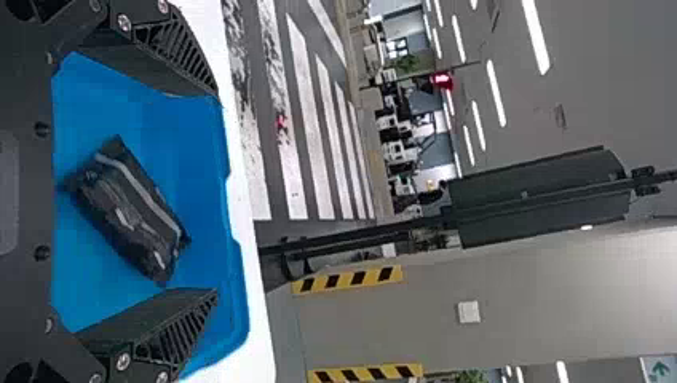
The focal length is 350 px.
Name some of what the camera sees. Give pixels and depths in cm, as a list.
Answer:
- dimmer grey ceiling (575, 72): 344.2 cm

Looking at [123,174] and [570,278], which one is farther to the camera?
[570,278]

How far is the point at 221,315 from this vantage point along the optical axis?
40.1 centimetres

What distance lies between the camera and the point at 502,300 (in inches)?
84.84

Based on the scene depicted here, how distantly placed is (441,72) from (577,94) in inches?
137.68

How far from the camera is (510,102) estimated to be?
566.8 cm

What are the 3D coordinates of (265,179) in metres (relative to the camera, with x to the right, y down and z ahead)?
(-0.550, -0.073, 2.445)

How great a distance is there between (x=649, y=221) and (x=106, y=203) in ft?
10.797

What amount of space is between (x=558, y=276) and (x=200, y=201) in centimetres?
228.0

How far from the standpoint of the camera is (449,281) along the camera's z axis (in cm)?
224.4

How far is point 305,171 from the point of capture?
130.70 inches

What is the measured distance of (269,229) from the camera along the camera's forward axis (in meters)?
2.355

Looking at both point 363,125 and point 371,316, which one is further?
point 363,125

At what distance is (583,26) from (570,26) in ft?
0.826

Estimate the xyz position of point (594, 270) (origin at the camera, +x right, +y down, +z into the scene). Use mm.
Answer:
(1489, 480, 2041)

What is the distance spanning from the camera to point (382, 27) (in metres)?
8.671

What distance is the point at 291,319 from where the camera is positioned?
237.0 centimetres

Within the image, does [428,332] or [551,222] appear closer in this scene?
[551,222]
